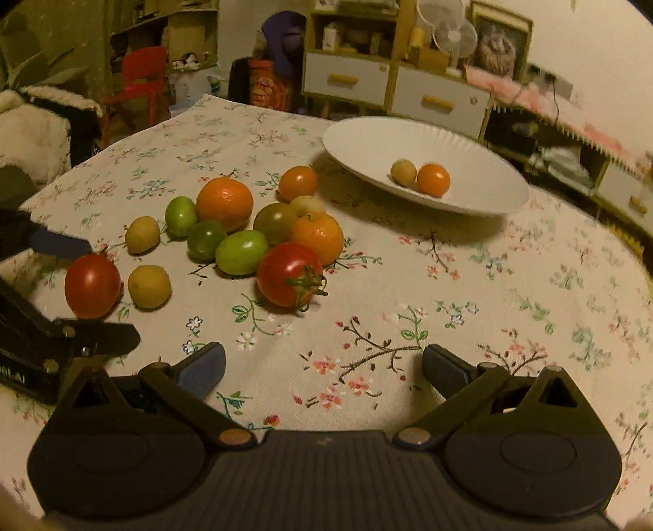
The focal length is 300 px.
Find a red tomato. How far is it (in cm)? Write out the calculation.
Position in the image: (289, 275)
Opposite edges: (263, 295), (318, 259)
Apparent size = √((318 − 263)² + (295 − 259)²) = 66 px
True size ≈ 3.5 cm
Depth = focal length × true size / apparent size = 300 × 3.5 / 66 = 15.9 cm
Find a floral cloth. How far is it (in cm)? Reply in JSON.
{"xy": [536, 288], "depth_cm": 19.2}
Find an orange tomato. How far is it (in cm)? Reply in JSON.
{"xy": [434, 181], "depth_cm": 25.2}
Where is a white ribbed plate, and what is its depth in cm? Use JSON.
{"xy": [486, 187], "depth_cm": 26.9}
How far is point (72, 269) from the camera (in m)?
0.14
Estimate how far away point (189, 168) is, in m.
0.28
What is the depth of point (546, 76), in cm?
80.0
